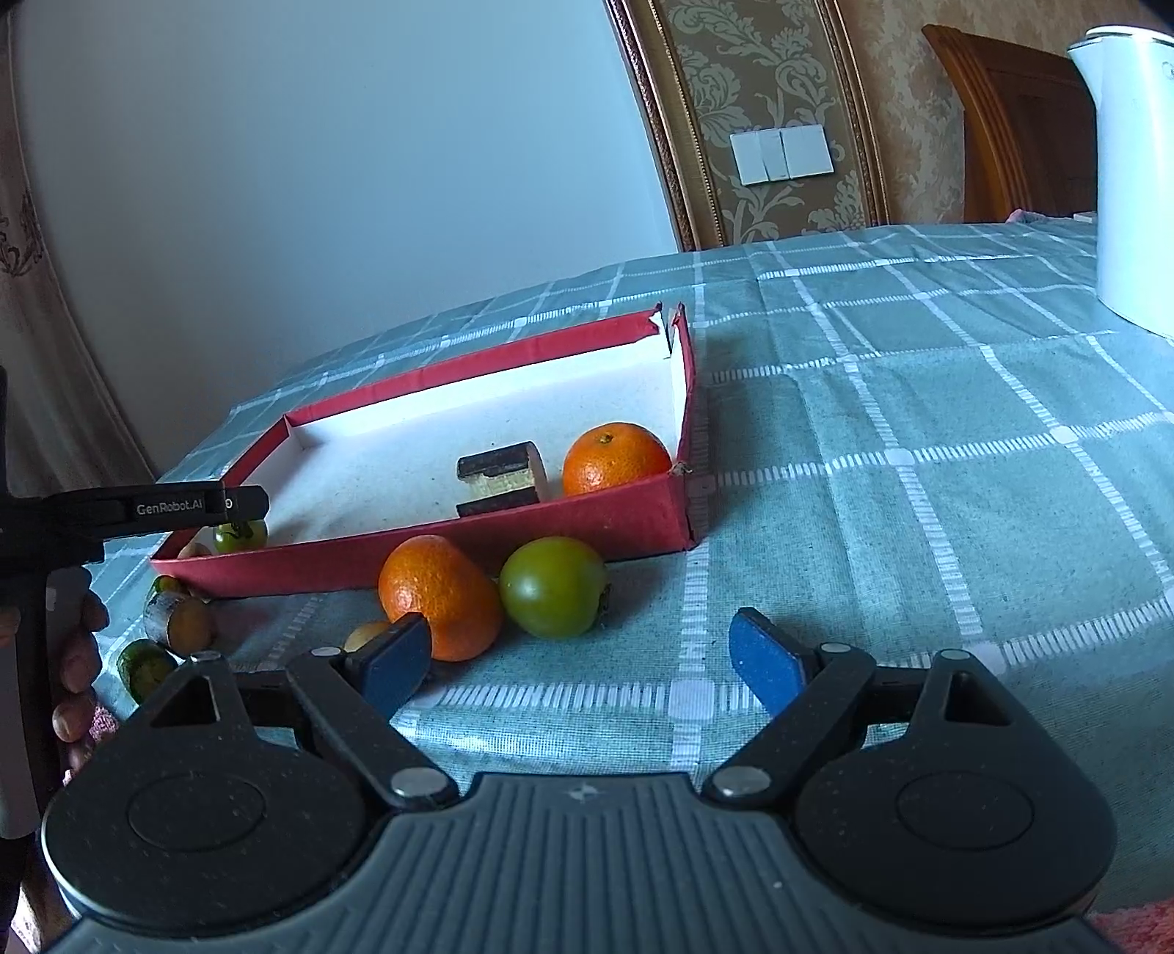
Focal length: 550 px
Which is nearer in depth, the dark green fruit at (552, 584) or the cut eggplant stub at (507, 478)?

The dark green fruit

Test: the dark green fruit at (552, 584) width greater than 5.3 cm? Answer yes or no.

No

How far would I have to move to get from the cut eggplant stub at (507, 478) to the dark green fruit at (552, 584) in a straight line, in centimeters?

7.0 cm

